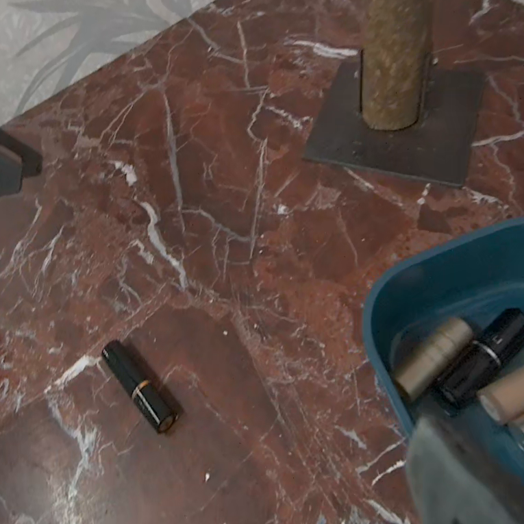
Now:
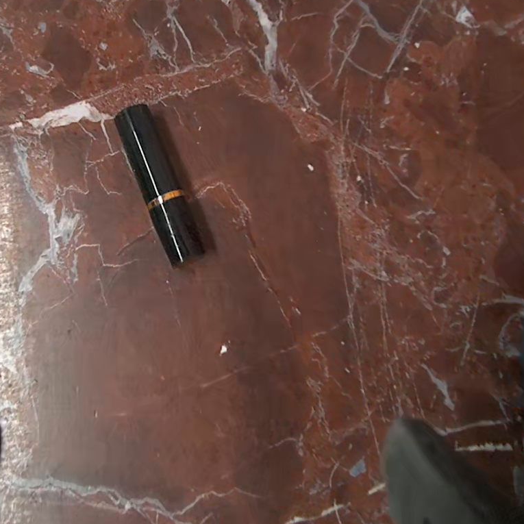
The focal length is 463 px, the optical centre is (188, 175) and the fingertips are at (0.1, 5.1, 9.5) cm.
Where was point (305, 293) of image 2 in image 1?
[246, 413]
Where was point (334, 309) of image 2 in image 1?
[268, 415]
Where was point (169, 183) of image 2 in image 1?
[141, 379]
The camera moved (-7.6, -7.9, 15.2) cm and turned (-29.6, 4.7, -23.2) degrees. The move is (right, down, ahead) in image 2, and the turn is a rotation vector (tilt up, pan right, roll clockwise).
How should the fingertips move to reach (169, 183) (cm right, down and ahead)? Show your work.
Same point in image 1: (141, 379)
Lens distortion: small, but non-square pixels can throw off triangulation
Depth ≈ 22.7 cm
Right of the camera = (x - centre x) · depth / focal length = (169 - 188) · 22.7 / 463 = -0.9 cm
Down from the camera = (y - centre y) · depth / focal length = (183 - 175) · 22.7 / 463 = 0.4 cm
Offset = (right, down, depth) - fingertips = (-0.9, 0.4, 22.7) - (0.1, 5.1, 9.5) = (-1.0, -4.7, 13.2) cm
Between the fingers? no
